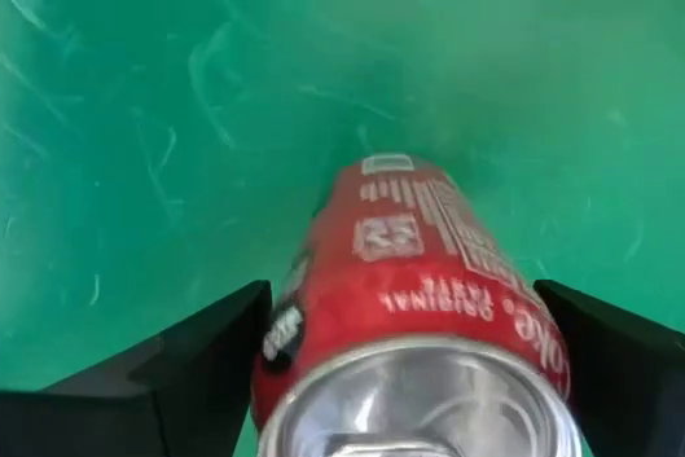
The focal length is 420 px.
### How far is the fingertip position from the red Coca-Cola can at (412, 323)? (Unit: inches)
1.6 in in a straight line.

